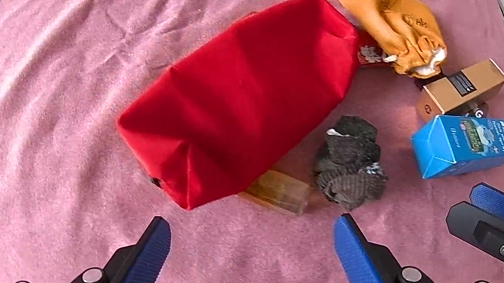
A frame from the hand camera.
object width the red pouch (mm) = 95
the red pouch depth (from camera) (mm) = 176
